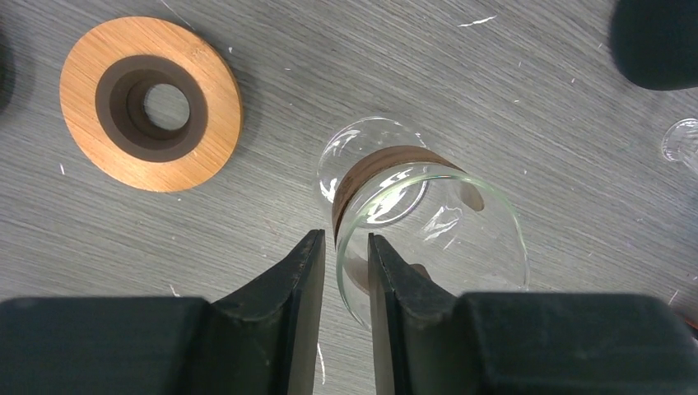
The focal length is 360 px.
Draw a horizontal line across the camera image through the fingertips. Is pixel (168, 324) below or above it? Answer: below
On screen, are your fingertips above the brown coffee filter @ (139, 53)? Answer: no
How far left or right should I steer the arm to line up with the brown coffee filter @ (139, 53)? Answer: left 11.4 centimetres
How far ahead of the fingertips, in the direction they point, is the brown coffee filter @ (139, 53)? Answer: approximately 10.6 centimetres
